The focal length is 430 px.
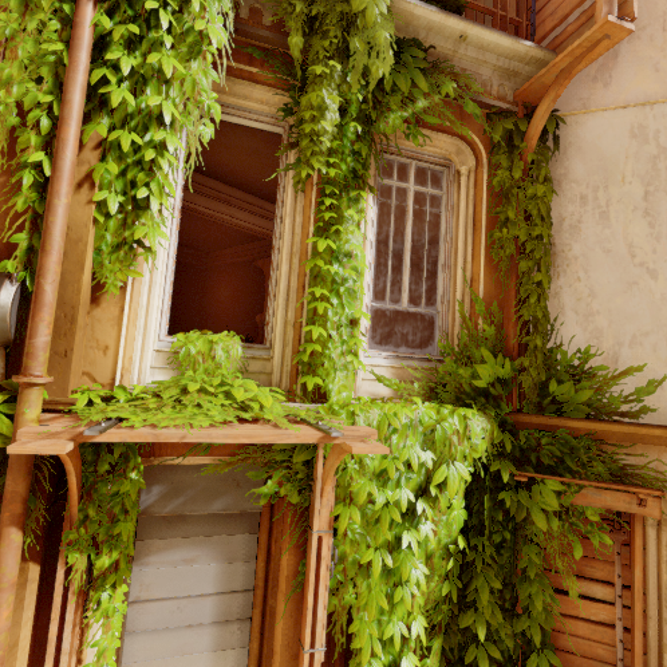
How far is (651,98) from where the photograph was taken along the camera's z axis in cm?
502

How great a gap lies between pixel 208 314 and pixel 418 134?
34.3 feet

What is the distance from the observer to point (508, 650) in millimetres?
4846

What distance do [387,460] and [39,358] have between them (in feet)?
10.6

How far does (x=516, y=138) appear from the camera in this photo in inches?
211

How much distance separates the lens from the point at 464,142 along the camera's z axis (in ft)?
17.8

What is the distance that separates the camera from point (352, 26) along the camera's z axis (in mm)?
4441

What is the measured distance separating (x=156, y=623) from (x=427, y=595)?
2727 mm

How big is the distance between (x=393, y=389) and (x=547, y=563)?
2.64m

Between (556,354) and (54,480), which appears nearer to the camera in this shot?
(54,480)

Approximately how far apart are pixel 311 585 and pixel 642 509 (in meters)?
3.55

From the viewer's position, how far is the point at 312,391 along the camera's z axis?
463cm

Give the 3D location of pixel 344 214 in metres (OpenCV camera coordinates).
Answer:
(0.13, -1.30, 4.64)

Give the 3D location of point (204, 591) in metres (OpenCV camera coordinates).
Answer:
(-1.28, 2.57, 4.43)

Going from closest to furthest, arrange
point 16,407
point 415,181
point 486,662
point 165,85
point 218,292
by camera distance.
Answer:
point 16,407 < point 165,85 < point 486,662 < point 415,181 < point 218,292

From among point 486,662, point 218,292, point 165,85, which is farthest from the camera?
point 218,292

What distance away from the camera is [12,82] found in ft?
11.6

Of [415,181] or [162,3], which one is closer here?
[162,3]

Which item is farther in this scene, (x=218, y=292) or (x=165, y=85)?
(x=218, y=292)

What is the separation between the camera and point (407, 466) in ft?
16.6

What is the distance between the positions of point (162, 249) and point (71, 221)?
0.85 m

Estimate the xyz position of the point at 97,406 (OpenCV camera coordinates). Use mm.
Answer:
(-2005, 614, 3759)

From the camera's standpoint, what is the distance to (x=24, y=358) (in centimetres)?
340
